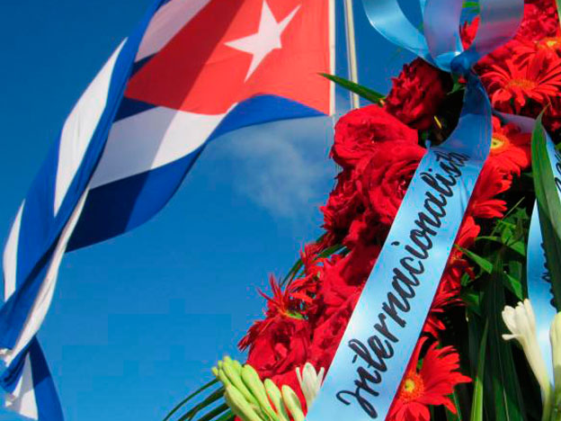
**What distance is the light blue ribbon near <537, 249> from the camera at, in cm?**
It's about 96.8 cm away.

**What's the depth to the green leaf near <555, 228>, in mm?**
Somewhere near 902 mm.

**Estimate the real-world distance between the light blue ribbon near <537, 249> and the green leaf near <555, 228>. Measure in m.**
That's roughly 0.069 m.

